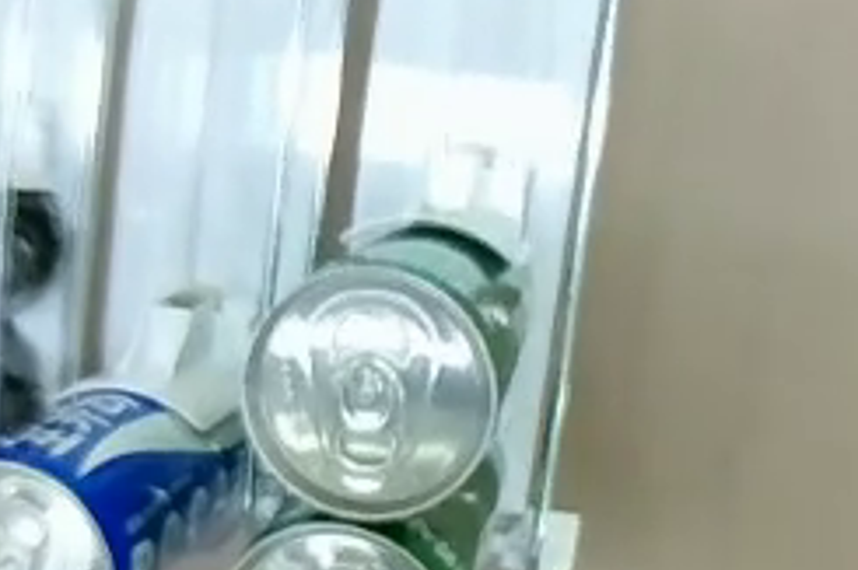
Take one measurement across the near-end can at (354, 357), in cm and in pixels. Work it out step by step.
True span ≈ 4.9 cm
Edges: (262, 329), (499, 401)
Span in pixels = √((499 − 262)² + (401 − 329)²) = 248 px
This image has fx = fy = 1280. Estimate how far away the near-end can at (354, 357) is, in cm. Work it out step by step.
Distance from the camera = focal length × true span ÷ span in pixels = 1280 × 4.9 ÷ 248 = 25.3 cm
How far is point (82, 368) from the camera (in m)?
0.39
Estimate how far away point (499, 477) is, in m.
0.36
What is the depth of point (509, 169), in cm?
37.0
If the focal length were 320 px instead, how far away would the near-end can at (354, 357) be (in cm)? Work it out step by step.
Distance from the camera = focal length × true span ÷ span in pixels = 320 × 4.9 ÷ 248 = 6.3 cm
